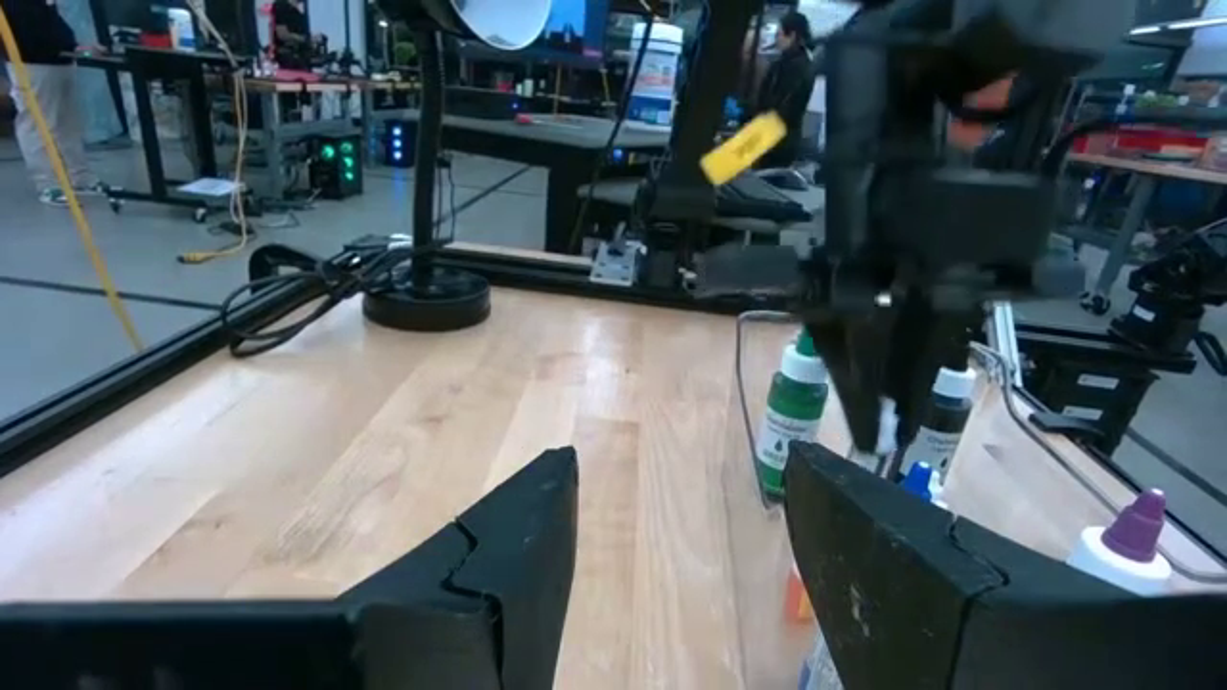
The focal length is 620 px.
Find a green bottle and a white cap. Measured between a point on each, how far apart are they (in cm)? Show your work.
Green bottle: pixel (798, 382), depth ≈ 32.5 cm
White cap: pixel (955, 382), depth ≈ 30.2 cm
Gap in the image plane ≈ 7.1 cm
Depth gap = 32.5 − 30.2 = 2.3 cm
Distance = √(gap in the image plane² + depth gap²) = √(7.1² + 2.3²) = 7.5 cm
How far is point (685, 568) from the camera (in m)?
0.342
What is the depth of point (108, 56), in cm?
339.9
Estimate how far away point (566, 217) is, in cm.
117.1
